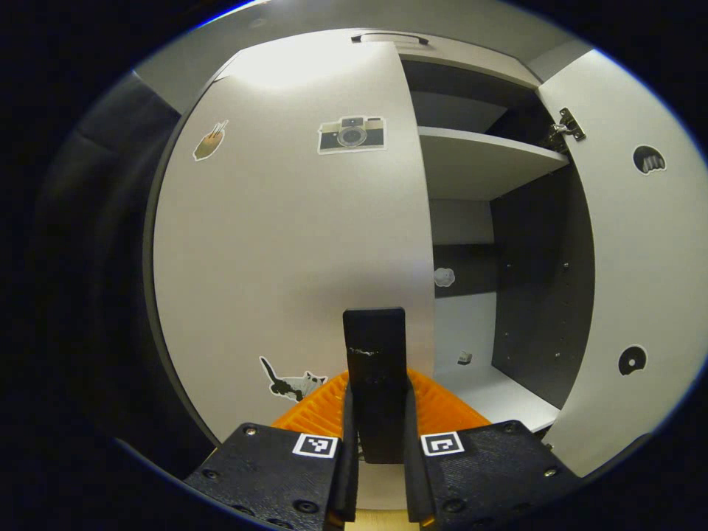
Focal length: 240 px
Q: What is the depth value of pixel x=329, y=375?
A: Approximately 144 millimeters.
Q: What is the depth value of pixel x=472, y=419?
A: Approximately 74 millimeters.
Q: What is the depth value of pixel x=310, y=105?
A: Approximately 155 millimeters.
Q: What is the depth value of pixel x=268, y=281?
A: Approximately 152 millimeters.
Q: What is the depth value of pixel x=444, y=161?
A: Approximately 235 millimeters.
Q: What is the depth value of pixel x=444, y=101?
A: Approximately 274 millimeters.
